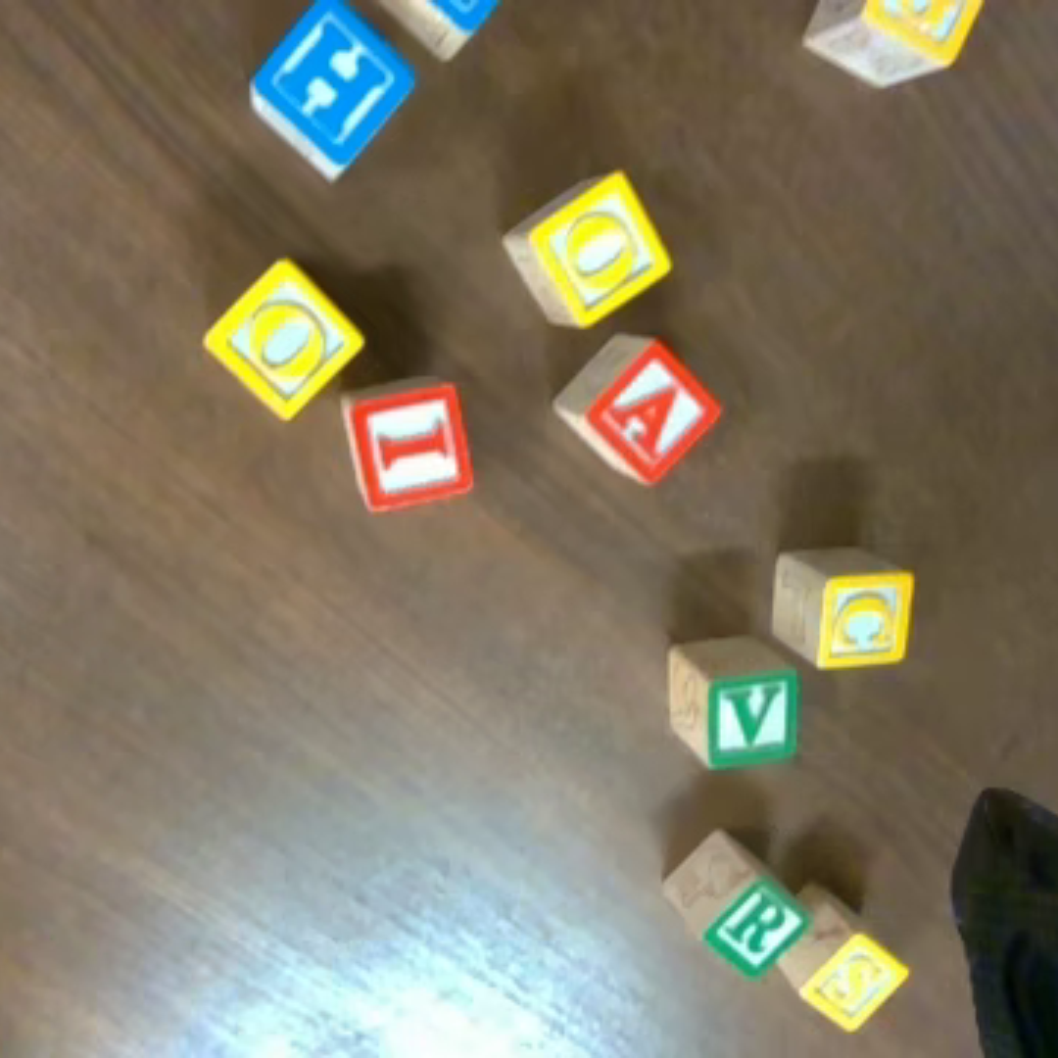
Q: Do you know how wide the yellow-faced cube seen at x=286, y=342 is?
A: 3.0 cm.
